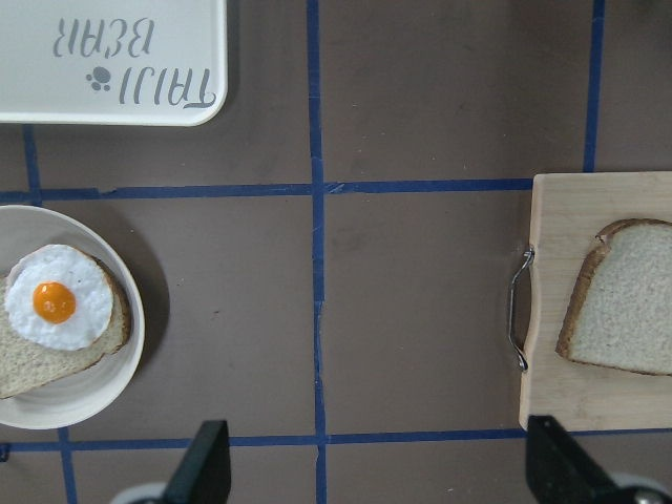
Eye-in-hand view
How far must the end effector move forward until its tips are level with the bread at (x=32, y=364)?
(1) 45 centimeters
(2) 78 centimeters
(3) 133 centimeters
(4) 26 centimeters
(4) 26 centimeters
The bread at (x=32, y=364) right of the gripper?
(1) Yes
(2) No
(2) No
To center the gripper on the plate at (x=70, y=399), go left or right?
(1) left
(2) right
(1) left
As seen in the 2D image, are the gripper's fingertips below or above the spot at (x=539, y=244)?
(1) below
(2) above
(1) below
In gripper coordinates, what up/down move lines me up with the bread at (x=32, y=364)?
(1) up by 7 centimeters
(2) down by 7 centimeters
(2) down by 7 centimeters
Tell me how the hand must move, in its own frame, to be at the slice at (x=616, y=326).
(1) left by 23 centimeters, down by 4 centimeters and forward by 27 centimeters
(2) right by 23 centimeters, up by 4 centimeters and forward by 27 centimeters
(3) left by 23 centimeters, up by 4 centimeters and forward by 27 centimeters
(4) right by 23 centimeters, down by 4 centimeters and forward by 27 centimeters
(4) right by 23 centimeters, down by 4 centimeters and forward by 27 centimeters
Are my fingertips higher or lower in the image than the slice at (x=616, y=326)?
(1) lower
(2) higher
(1) lower
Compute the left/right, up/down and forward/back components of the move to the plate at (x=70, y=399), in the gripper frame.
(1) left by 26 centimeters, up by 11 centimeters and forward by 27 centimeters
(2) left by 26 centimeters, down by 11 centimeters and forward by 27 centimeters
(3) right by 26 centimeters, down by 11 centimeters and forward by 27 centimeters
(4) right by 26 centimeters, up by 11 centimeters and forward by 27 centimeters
(2) left by 26 centimeters, down by 11 centimeters and forward by 27 centimeters
